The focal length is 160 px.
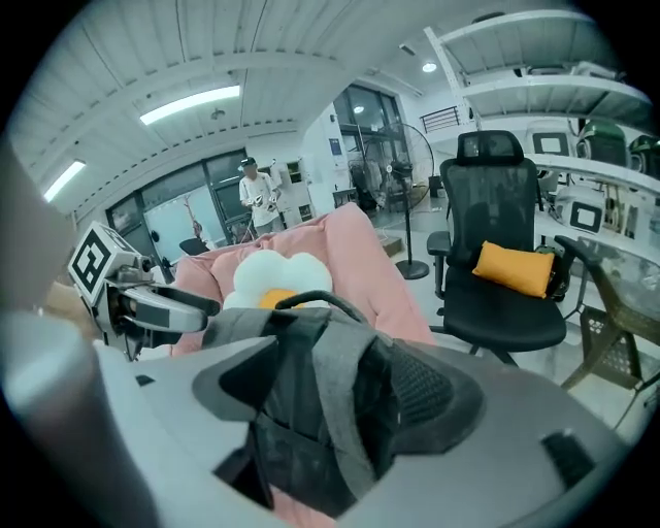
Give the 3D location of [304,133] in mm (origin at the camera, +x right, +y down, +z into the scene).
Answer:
(-676, -3080, 3033)

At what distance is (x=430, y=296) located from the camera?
1248 millimetres

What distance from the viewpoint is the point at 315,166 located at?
11.195 ft

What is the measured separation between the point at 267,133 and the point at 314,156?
3.916ft

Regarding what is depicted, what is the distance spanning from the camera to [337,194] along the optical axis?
3.664 metres

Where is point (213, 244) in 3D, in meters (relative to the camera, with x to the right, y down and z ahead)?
(-2.346, -0.371, 2.627)

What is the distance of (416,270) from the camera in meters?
1.558

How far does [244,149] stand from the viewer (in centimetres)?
276.6

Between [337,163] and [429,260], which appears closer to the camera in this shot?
[429,260]

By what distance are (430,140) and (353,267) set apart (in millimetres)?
8375

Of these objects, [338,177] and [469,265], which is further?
[338,177]

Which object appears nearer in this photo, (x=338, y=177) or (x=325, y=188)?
(x=325, y=188)

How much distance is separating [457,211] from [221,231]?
3.935 m

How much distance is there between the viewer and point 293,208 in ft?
10.023

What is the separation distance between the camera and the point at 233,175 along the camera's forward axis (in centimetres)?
284.7

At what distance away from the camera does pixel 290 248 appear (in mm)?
439

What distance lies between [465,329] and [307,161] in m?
4.063
